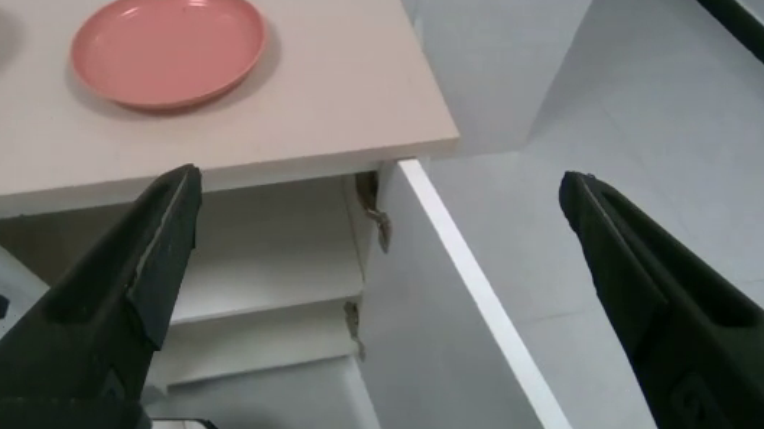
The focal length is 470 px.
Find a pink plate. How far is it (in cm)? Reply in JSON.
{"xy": [166, 48], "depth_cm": 45.6}
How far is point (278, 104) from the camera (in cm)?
42.4
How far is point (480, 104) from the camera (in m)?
1.322
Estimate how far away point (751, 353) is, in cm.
7.0
